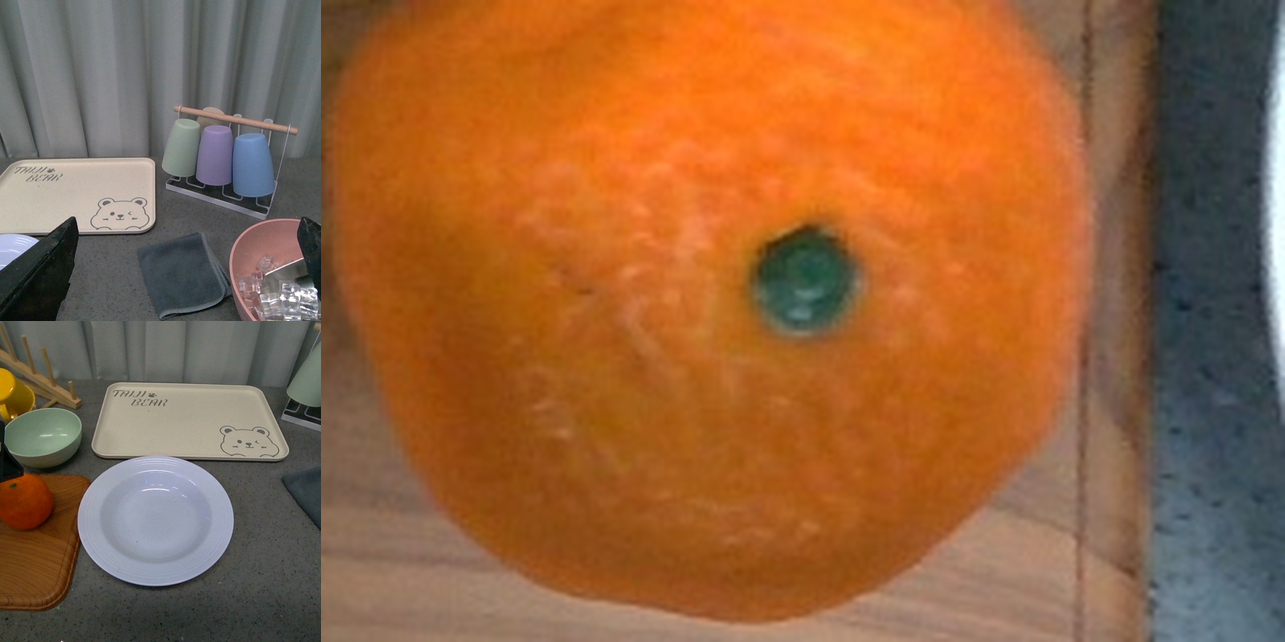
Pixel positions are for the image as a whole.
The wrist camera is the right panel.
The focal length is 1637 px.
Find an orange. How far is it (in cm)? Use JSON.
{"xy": [706, 243], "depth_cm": 13.0}
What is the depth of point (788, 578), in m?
0.137
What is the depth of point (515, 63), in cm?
13.6
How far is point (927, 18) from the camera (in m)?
0.137
